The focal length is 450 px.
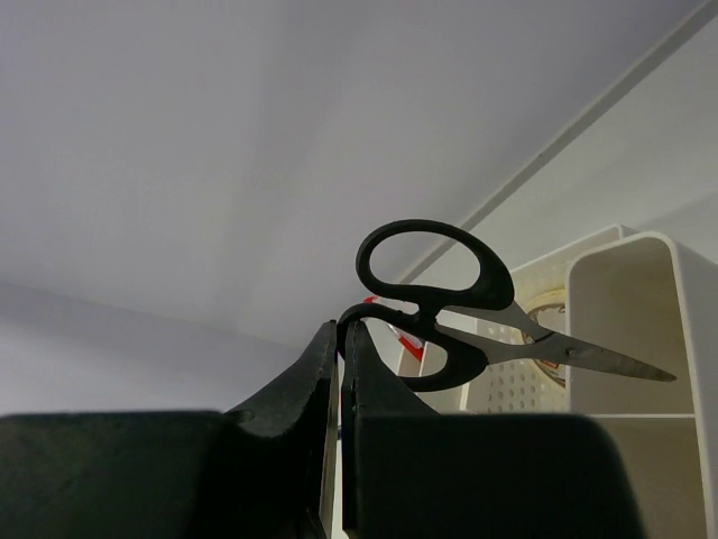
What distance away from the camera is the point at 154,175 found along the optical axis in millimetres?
599

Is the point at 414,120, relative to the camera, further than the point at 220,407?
No

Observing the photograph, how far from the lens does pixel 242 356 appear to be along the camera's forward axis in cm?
108.8

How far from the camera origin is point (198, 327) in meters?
1.07

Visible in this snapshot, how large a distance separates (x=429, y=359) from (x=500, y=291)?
0.525 ft

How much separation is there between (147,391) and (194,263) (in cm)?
37.2

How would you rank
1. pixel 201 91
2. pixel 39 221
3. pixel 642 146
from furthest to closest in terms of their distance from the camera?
1. pixel 39 221
2. pixel 201 91
3. pixel 642 146

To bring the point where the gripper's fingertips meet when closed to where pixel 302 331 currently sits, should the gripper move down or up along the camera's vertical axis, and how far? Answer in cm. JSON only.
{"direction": "down", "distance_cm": 12.0}

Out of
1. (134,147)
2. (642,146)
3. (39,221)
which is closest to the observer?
(642,146)

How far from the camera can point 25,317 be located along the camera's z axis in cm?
94.4

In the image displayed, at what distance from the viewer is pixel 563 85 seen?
1.361 ft

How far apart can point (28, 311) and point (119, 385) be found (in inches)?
9.93

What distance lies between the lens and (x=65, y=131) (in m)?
0.54

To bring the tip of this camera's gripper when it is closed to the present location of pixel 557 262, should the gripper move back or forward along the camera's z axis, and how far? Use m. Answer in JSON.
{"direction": "forward", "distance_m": 0.106}

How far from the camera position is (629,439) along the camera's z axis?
168 millimetres

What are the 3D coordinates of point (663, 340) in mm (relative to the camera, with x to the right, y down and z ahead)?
(138, 31, 200)

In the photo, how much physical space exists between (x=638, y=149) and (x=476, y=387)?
0.741ft

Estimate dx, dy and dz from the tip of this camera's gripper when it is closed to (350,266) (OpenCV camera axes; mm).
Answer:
(-13, -29, 608)

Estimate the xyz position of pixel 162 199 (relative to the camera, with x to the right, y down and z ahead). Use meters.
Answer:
(-0.290, -0.107, 0.643)

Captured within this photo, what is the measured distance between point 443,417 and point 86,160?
684mm

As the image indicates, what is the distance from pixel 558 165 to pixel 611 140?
0.06m

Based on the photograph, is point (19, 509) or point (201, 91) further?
point (201, 91)

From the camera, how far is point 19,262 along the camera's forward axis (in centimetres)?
87.6

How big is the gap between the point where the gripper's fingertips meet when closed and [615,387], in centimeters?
11.3

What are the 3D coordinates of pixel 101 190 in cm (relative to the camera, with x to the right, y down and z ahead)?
(-37.9, -12.0, 64.1)

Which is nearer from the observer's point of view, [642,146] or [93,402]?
[642,146]

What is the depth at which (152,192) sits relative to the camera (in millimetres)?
632
